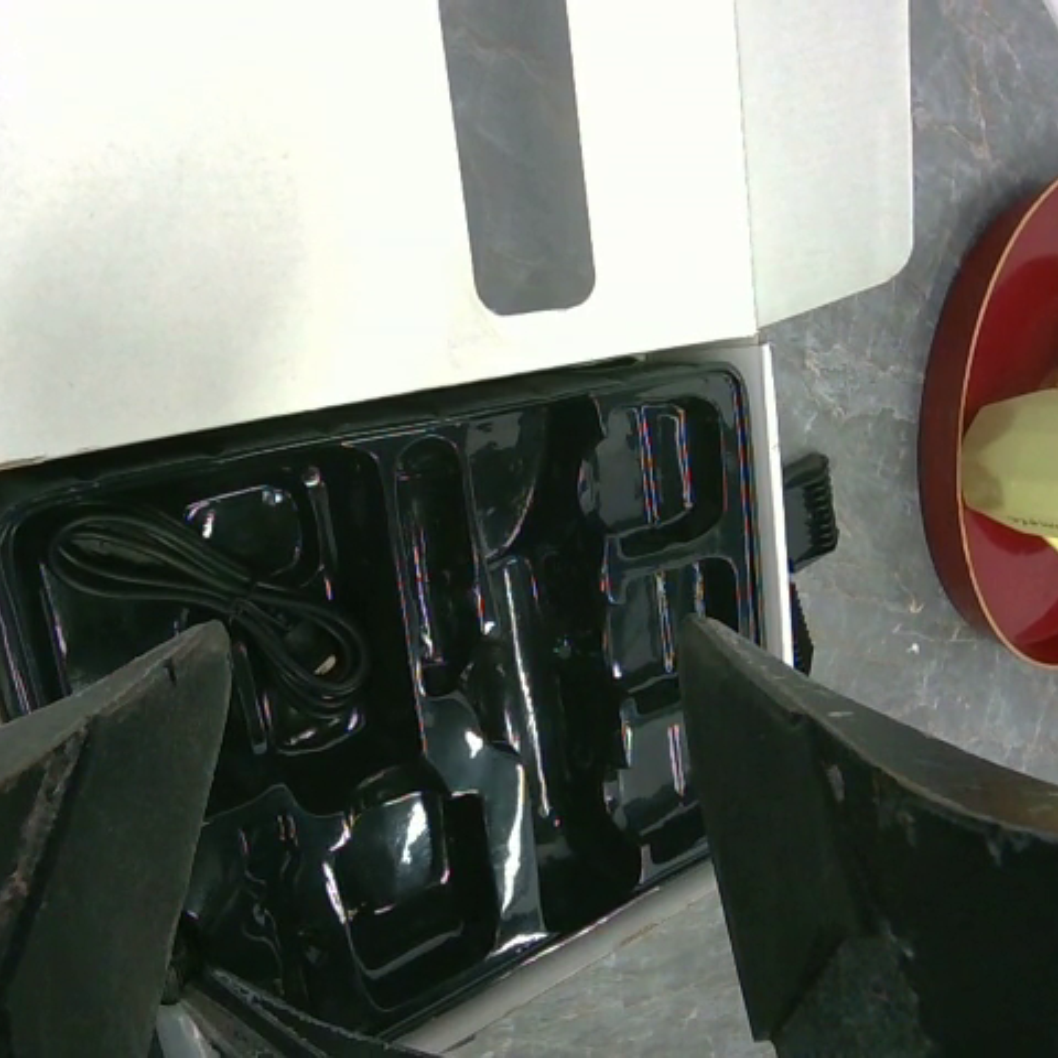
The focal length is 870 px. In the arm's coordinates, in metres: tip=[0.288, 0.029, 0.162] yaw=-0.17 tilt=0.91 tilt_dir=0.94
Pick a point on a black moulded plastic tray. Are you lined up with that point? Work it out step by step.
Black moulded plastic tray: pixel (521, 534)
Going straight down, the gripper lands at: (246, 561)
Offset right in the image ~ 0.091 m
Offset up in the image ~ 0.004 m
Image right, in the arm's axes = (cos(yaw), sin(yaw)) = (cos(-0.17), sin(-0.17)) = (0.986, -0.169)
Image up, in the arm's axes = (-sin(yaw), cos(yaw)) = (0.169, 0.986)
Move = offset right * image right + offset up * image up = 0.091 * (0.986, -0.169) + 0.004 * (0.169, 0.986) = (0.090, -0.011) m
Target = tip + move = (0.288, 0.029) + (0.090, -0.011) = (0.378, 0.018) m
Length of the move = sqrt(0.090**2 + (-0.011)**2) = 0.091 m
Lined up (within 0.02 m)? 0.091 >= 0.02, so no
